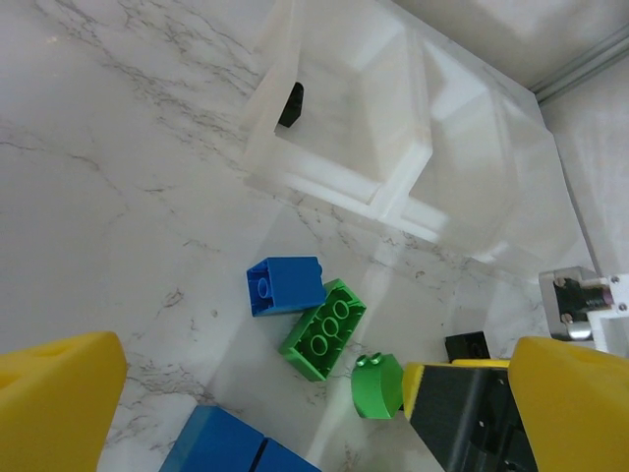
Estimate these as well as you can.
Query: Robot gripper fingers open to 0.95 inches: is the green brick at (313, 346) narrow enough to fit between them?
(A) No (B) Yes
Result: A
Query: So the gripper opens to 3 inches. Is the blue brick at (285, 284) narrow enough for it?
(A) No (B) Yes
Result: B
